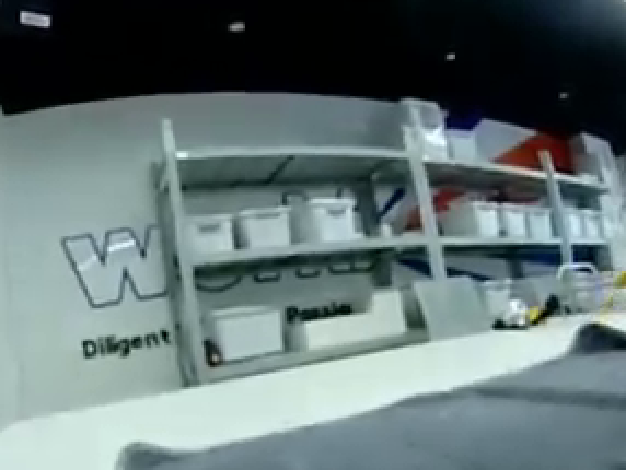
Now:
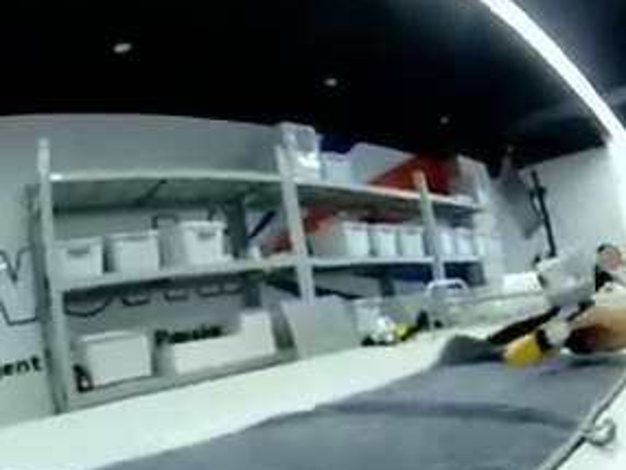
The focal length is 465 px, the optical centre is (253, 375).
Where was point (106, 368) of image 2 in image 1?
[237, 343]
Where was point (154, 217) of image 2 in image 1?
[283, 194]
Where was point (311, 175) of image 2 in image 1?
[439, 153]
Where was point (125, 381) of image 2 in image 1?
[257, 356]
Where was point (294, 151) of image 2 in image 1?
[420, 129]
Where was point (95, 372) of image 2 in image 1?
[226, 347]
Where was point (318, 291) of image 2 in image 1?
[449, 272]
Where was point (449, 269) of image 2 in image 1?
[578, 252]
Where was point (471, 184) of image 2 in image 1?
[596, 164]
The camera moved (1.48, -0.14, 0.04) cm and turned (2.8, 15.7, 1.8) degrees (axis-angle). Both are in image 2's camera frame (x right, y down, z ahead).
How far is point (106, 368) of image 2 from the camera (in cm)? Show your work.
Same point in image 1: (237, 343)
Lens distortion: small
With the camera's turn undone = (237, 343) rotated by (-2.8, -15.7, -1.8) degrees = (104, 368)
Shift in x = 104 - 106 = -2 px, too small to triangulate
Estimated depth ≈ 241.0 cm
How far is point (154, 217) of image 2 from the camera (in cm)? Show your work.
Same point in image 1: (283, 194)
Lens distortion: too large to triangulate
Estimated depth ≈ 296.7 cm
